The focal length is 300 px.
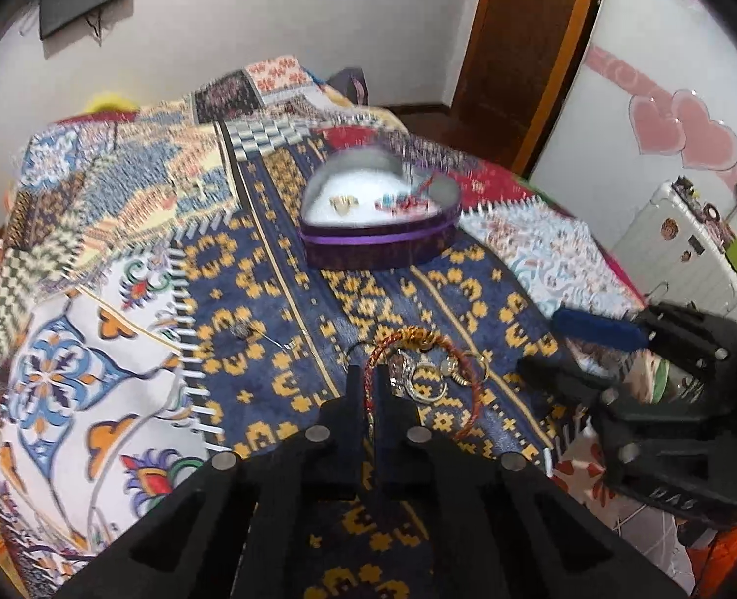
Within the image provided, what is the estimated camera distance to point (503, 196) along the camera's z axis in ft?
0.775

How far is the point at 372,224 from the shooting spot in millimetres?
152

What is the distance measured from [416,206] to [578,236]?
145 mm

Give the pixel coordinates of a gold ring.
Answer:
(343, 204)

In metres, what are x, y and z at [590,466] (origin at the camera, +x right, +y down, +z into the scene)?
(0.116, 0.087, 0.108)

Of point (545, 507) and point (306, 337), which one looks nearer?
point (545, 507)

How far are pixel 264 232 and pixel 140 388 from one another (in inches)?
5.09

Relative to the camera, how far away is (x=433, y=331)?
0.154 meters

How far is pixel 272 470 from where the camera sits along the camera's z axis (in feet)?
0.204

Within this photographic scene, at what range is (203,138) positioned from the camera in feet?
0.846

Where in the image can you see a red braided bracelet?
(421, 370)

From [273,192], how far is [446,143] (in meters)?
1.662

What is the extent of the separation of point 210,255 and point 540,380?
0.207 metres

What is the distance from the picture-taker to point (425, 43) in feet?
4.321

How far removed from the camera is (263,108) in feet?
1.634

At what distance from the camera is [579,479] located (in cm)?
10.3

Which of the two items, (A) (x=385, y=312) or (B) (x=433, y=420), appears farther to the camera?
(A) (x=385, y=312)

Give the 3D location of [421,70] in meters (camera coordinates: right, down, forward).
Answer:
(0.332, -1.457, 1.499)
